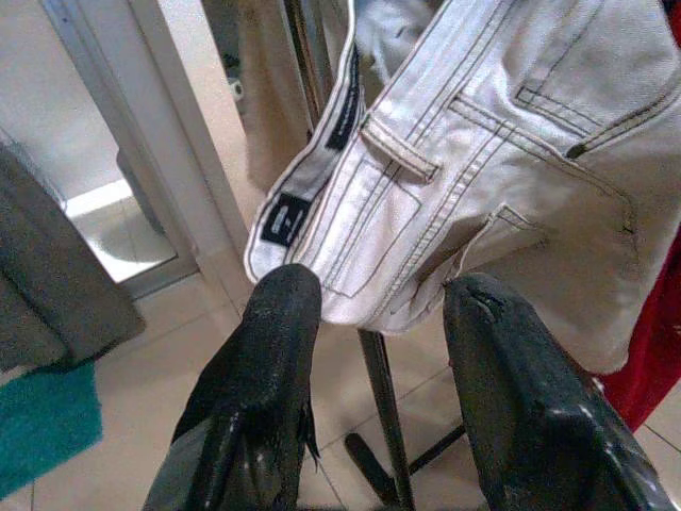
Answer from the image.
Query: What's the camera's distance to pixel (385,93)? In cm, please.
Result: 20.8 centimeters
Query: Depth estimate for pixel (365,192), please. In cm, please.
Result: 22.4 centimeters
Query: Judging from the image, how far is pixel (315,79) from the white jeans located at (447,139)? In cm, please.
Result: 7.9 centimeters
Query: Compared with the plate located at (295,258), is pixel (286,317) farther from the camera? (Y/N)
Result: no plate visible
